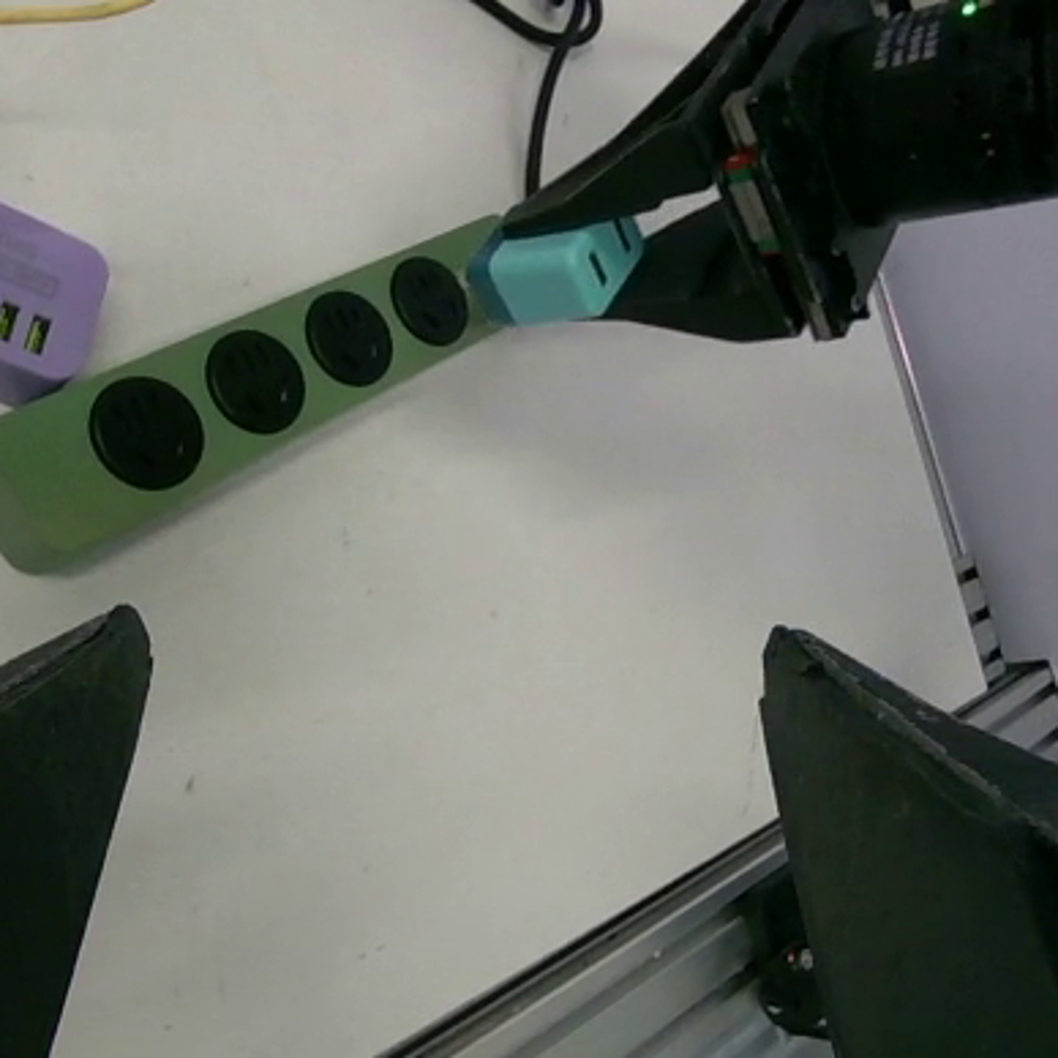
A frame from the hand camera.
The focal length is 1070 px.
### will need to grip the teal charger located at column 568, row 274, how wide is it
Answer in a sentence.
The span of the teal charger located at column 568, row 274 from edge to edge is 3cm.

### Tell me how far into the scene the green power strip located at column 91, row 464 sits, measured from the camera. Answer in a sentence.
The picture puts the green power strip located at column 91, row 464 at a depth of 32cm.

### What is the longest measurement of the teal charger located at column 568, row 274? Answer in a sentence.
Taking its longest dimension, the teal charger located at column 568, row 274 measures about 5cm.

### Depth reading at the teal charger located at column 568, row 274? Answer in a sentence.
By my estimate, the teal charger located at column 568, row 274 is 33cm from the camera.

